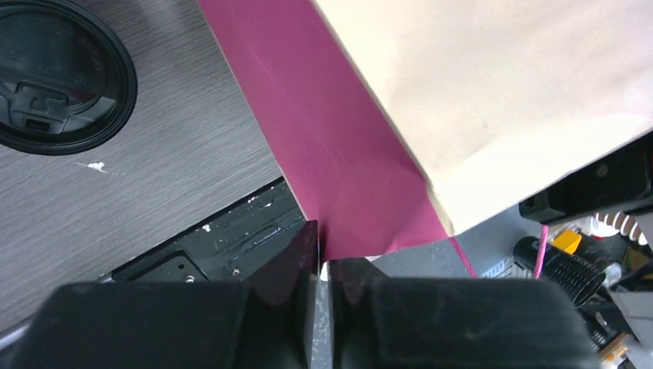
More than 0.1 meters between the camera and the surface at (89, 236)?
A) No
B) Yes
B
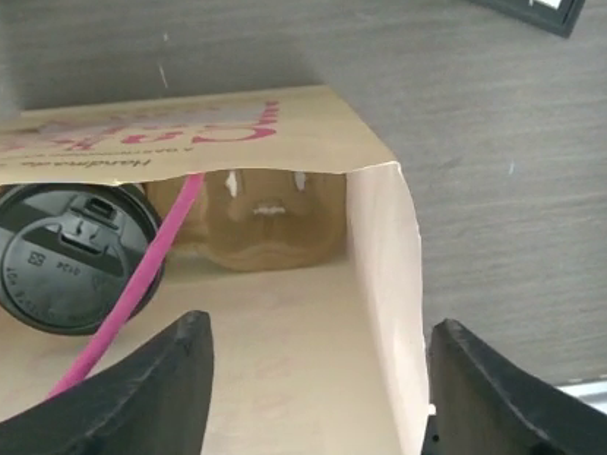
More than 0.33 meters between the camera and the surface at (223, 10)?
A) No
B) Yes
B
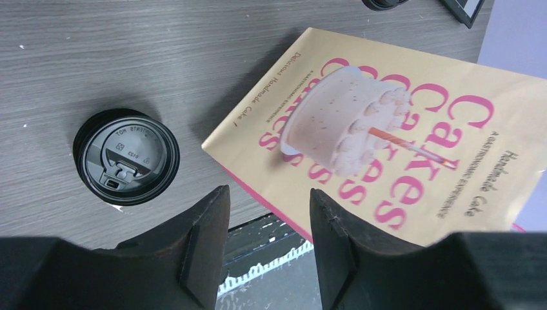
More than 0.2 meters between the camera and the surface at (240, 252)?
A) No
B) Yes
B
